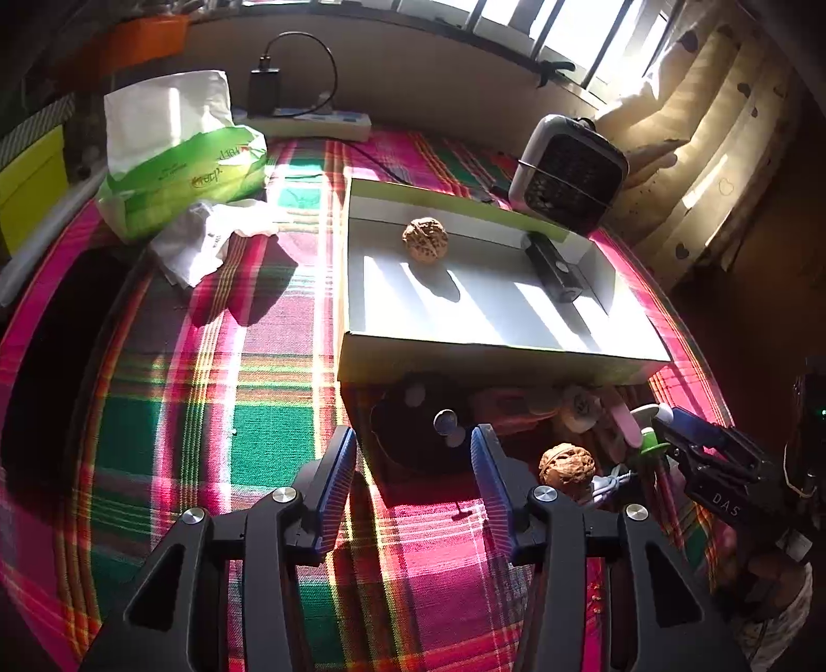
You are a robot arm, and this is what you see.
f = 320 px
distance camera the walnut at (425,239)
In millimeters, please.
Close to 197 mm.
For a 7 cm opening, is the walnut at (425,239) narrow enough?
Yes
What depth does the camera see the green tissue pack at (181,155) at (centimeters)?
Roughly 16.0 cm from the viewpoint.
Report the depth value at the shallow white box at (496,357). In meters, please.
Depth: 0.143 m.
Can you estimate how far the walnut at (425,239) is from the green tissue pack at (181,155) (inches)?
About 8.0 in.
